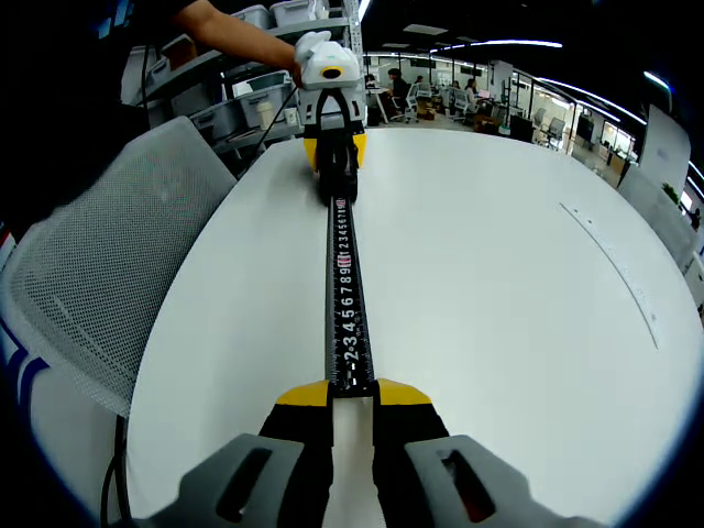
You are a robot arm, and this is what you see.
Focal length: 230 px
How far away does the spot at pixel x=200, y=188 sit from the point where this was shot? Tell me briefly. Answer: Depth: 319 mm.
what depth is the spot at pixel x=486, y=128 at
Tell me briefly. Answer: About 3208 mm.
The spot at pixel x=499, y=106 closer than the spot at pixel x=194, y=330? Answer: No.
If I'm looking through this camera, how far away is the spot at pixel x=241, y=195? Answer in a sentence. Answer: Its depth is about 337 mm.
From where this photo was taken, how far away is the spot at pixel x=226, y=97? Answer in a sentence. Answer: The depth is 2003 mm.
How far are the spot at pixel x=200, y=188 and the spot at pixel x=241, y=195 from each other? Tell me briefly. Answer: About 84 mm, straight-line.
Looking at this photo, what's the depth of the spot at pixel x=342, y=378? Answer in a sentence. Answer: The spot at pixel x=342, y=378 sits about 117 mm away.
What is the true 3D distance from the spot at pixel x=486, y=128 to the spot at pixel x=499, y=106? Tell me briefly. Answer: Roughly 726 mm in a straight line.
